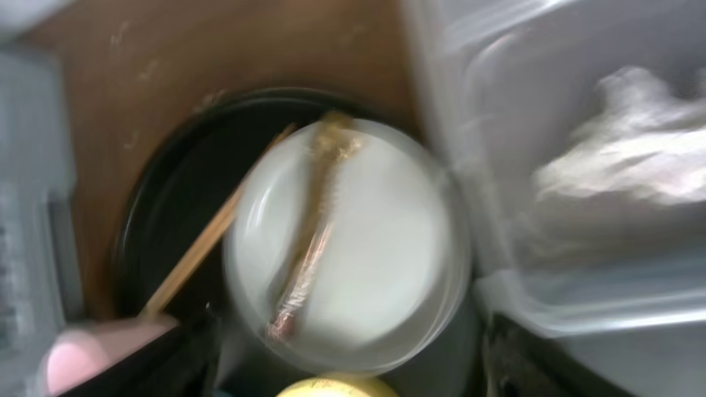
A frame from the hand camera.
Q1. Relative to my gripper, is the wooden chopstick located at (x=224, y=216) on the left or the right?
(1) right
(2) left
A1. 2

Q2. Along the direction of approach, how far does the wooden chopstick located at (x=224, y=216) lie ahead of the tips?
(1) 217 mm
(2) 336 mm
A2. 1

